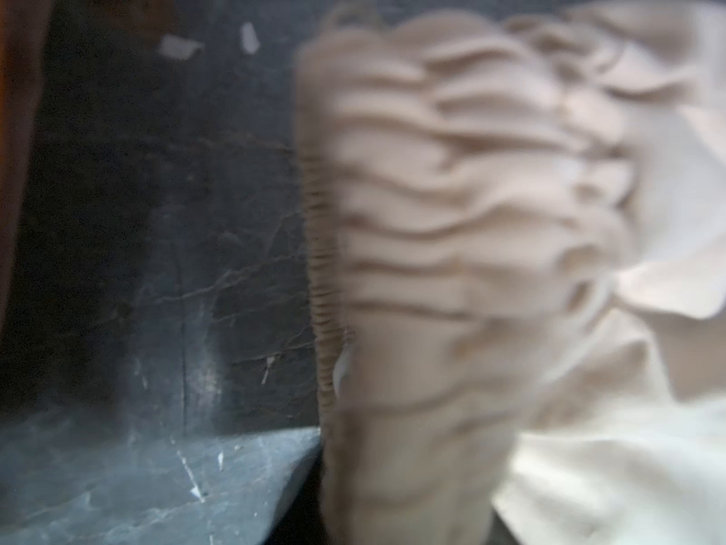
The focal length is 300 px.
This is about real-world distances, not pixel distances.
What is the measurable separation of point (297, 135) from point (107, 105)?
0.038 m

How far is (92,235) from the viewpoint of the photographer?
0.241ft

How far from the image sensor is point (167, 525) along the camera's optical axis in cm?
10.2

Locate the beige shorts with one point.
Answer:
(451, 212)

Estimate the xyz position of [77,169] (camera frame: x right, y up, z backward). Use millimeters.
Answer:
(-59, 20, -69)

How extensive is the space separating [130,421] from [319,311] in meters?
0.057

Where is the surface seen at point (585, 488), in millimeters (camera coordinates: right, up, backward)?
(67, -60, -88)

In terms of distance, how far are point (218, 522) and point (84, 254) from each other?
3.39 inches

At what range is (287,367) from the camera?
0.308ft

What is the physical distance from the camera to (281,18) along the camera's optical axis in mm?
67

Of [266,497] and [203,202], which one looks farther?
[266,497]

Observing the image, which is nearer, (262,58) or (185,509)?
(262,58)

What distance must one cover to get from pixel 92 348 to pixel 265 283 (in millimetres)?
42

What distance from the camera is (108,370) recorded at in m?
0.084

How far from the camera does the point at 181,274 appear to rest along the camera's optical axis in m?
0.080

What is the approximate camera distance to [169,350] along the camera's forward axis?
85 mm

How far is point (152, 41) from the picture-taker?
0.211 ft
